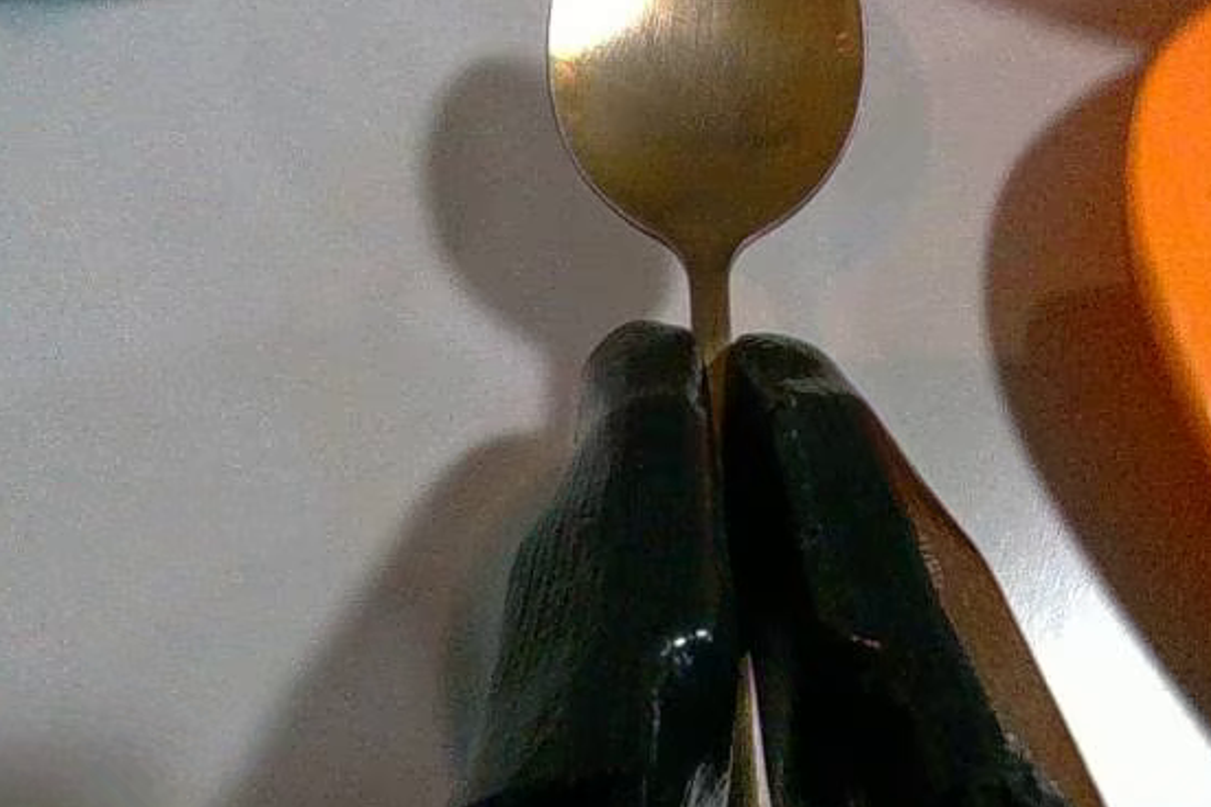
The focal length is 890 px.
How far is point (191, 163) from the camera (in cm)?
13.4
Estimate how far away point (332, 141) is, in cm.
13.7
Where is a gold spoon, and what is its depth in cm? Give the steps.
Location: (705, 14)
Opposite edges: (550, 30), (834, 157)
Size in the image = sqrt((834 - 550)^2 + (157 - 30)^2) = 311 px
Physical size ≈ 4.1 cm
Distance = focal length * physical size / size in the image = 890 * 4.1 / 311 = 11.7 cm
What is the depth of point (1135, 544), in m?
0.112
